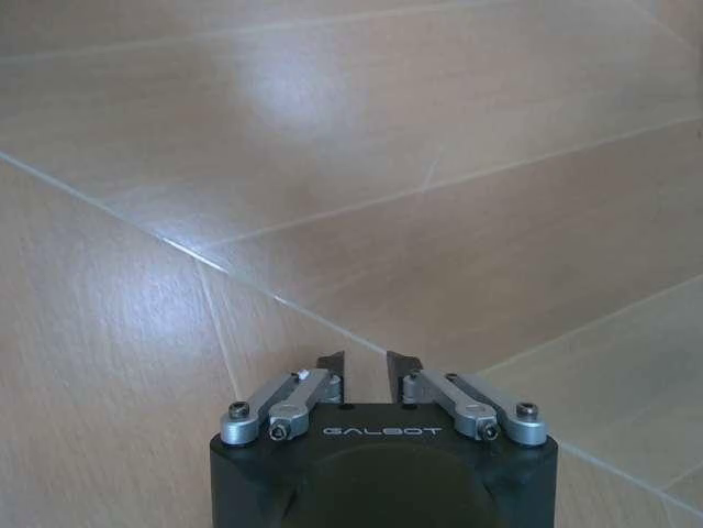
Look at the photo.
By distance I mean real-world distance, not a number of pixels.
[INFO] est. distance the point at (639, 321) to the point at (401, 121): 25.7 cm
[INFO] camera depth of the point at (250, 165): 29.1 cm
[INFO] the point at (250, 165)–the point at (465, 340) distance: 19.5 cm
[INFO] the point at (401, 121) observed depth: 32.5 cm
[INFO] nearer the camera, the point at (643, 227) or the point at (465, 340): the point at (465, 340)
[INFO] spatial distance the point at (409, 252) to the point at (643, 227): 22.2 cm
